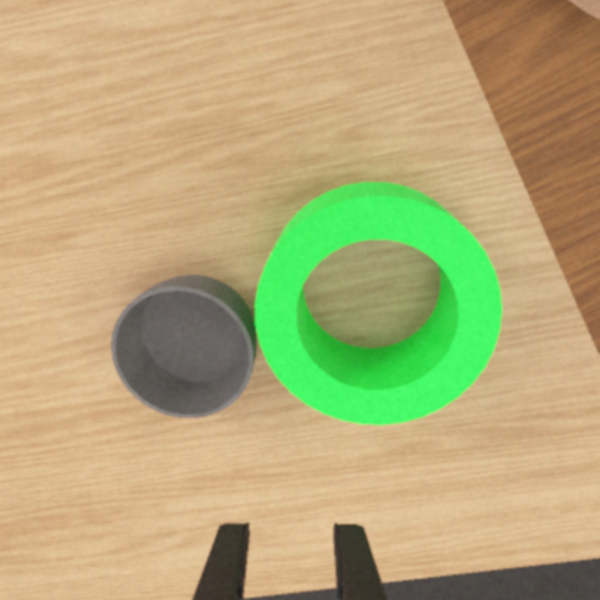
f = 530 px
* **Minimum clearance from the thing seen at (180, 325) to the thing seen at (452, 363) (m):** 0.008
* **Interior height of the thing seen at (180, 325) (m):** 0.030
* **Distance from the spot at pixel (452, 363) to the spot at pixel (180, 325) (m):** 0.152
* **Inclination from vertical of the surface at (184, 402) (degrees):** 4
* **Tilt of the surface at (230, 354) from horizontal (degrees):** 0
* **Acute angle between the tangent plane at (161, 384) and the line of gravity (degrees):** 8
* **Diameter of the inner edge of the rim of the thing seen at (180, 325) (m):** 0.071
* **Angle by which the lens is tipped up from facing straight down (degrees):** 21
